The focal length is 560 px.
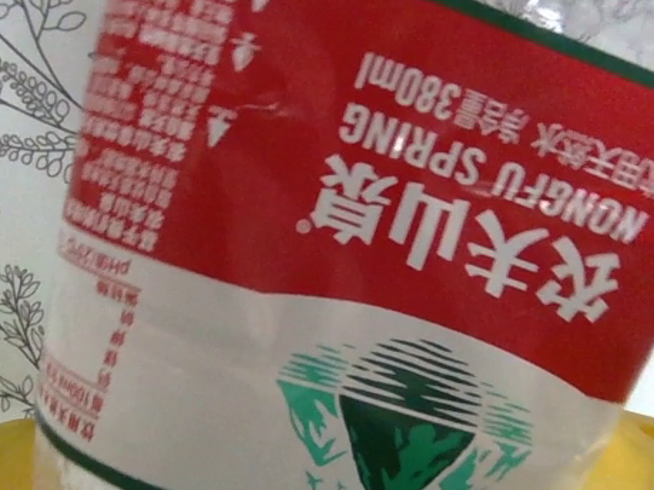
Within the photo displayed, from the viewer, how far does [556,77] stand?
63 mm

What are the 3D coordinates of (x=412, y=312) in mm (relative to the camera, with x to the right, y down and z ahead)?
(10, 8, 64)

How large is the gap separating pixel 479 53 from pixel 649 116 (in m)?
0.02

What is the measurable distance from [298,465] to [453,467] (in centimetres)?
1.9

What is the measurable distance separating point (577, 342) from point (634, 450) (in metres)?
0.02

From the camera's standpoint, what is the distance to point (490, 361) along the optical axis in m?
0.07

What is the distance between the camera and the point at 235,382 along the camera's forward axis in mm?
62

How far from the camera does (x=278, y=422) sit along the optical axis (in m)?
0.06

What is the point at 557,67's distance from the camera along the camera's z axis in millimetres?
63

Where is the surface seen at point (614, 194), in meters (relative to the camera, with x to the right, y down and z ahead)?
(0.034, -0.006, 0.067)

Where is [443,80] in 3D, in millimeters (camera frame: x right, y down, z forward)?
(13, -18, 61)

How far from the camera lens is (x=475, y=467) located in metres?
0.07

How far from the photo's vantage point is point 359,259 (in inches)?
2.44

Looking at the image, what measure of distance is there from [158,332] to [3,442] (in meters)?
0.04

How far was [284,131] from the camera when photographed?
5.8 cm

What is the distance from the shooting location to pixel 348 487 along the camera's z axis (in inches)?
2.62

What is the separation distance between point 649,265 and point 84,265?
6.7 centimetres
